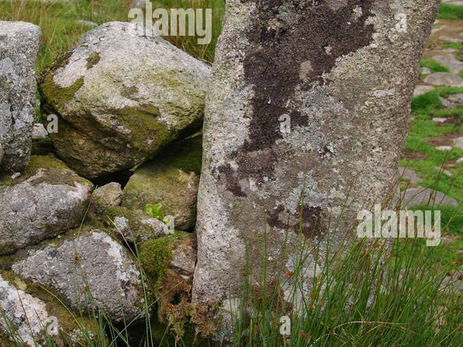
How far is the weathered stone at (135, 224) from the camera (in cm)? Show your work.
Edge pixels: (102, 209), (159, 239)
Actual size ≈ 32.4 cm
Size in pixels = sqrt((159 - 102)^2 + (239 - 209)^2) = 64 px
Focal length ≈ 760 px
Depth = focal length * actual size / size in pixels = 760 * 32.4 / 64 = 384.8 cm
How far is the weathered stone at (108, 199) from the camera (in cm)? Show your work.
Edge pixels: (90, 197), (123, 197)
Actual size ≈ 16.9 cm
Size in pixels = 123 - 90 = 33 px
Depth = focal length * actual size / size in pixels = 760 * 16.9 / 33 = 389.2 cm
